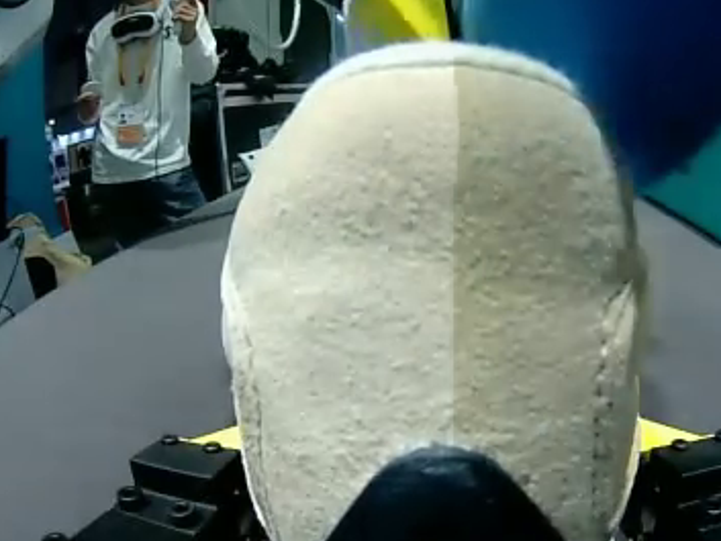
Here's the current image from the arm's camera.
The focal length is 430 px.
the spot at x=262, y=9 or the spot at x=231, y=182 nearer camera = spot at x=231, y=182
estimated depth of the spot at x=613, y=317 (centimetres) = 5.2
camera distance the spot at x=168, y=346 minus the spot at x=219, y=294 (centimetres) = -6.3
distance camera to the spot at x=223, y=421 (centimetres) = 17.3
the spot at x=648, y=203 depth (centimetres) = 42.2
